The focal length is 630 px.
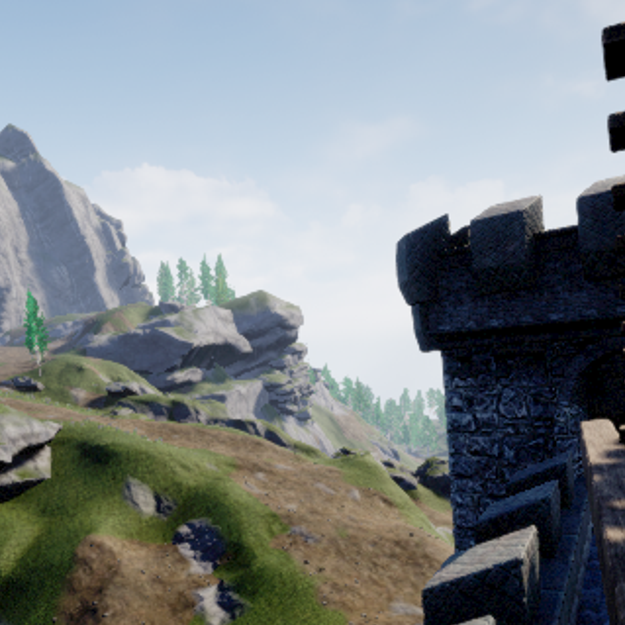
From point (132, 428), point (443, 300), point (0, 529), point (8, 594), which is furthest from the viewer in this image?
point (132, 428)

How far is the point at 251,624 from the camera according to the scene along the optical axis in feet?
105

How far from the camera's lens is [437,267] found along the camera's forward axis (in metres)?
16.9

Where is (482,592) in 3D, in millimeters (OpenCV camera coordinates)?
(2030, 3368, 7115)

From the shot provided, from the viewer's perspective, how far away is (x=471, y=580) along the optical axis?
7184 millimetres

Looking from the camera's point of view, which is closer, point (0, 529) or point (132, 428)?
point (0, 529)

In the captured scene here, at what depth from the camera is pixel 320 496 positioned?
46.2m

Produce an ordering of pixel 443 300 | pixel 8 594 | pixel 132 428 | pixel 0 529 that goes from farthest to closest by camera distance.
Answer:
pixel 132 428 → pixel 0 529 → pixel 8 594 → pixel 443 300

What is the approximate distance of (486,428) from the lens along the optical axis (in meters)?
16.5

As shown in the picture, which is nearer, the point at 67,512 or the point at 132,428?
the point at 67,512

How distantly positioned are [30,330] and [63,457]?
29.8 meters

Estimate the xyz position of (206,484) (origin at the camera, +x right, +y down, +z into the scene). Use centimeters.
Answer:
(-810, 1343, 4655)

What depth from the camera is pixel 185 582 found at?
120 feet

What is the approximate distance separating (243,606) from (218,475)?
54.5 feet

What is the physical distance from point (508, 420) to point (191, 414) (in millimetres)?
58229

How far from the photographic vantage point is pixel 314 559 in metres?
37.2

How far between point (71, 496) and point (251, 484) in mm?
13278

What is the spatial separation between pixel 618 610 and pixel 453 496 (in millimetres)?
16028

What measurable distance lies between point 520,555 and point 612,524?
4.82 m

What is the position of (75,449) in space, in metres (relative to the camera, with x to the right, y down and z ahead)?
(-19.31, 11.45, 49.83)

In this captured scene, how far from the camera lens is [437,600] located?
7348 millimetres

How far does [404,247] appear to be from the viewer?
17.1 m
